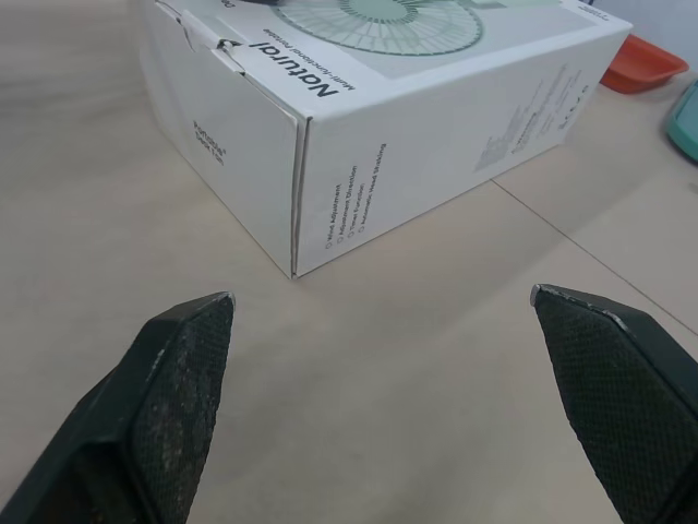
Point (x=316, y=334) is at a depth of 7.4 inches.
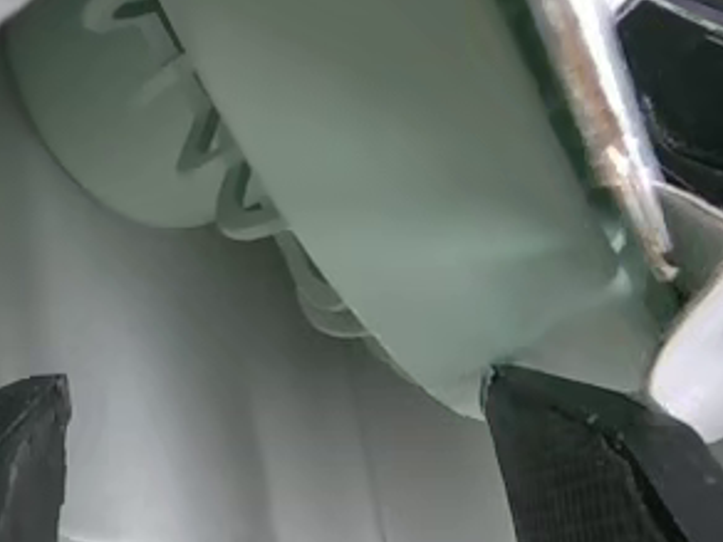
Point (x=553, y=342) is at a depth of 3.8 inches.
